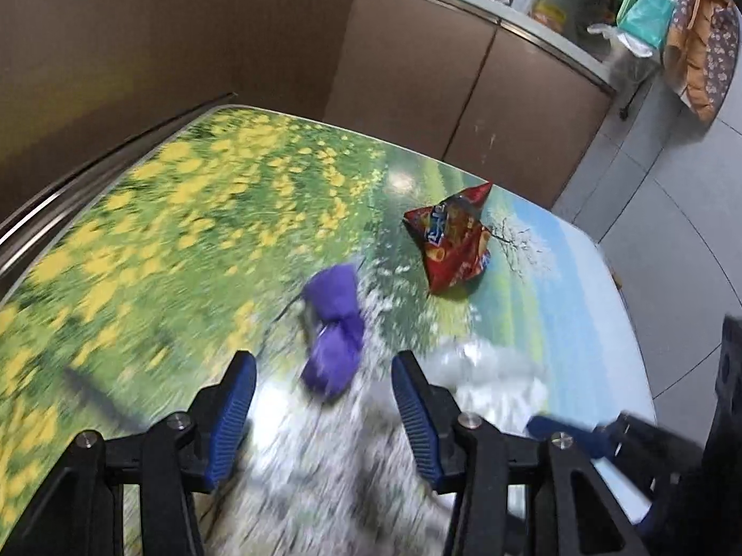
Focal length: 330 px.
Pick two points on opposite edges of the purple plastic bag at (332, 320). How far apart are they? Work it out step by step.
Physical size ≈ 6.7 cm
Edge pixels: (332, 396), (333, 266)
Apparent size = sqrt((333 - 332)^2 + (396 - 266)^2) = 130 px
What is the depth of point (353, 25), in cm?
83.2
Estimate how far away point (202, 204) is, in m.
0.24
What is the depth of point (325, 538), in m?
0.11
